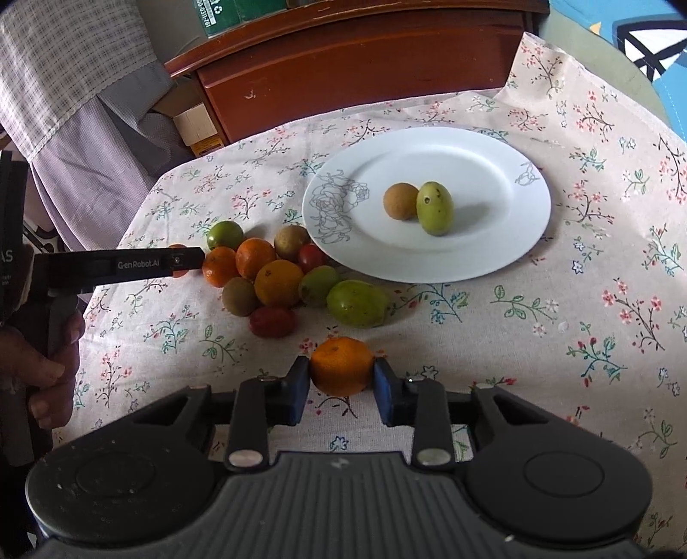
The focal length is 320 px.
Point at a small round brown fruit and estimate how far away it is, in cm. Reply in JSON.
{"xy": [402, 195], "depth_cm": 22.2}
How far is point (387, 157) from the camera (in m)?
0.296
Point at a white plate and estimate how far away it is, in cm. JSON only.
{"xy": [502, 201], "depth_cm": 22.6}
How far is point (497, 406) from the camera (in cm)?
7.6
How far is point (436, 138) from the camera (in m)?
0.291
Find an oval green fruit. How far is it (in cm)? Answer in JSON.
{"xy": [318, 282], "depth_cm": 20.1}
